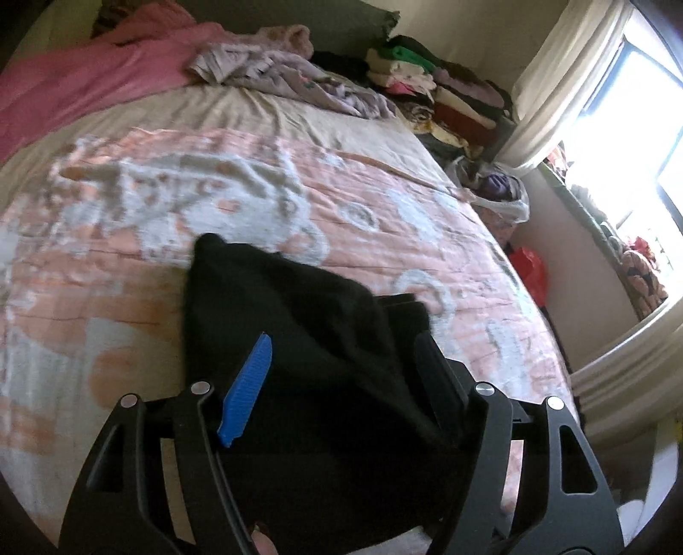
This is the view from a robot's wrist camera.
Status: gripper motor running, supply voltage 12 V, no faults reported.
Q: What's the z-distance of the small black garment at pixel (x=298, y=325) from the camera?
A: 7.7 in.
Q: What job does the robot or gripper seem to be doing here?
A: It seems to be handling or folding a dark piece of clothing on a bed.
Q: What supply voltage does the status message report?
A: It reports 12 V.
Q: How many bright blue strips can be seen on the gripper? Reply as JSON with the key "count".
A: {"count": 1}
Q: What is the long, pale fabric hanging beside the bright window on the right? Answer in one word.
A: Curtain
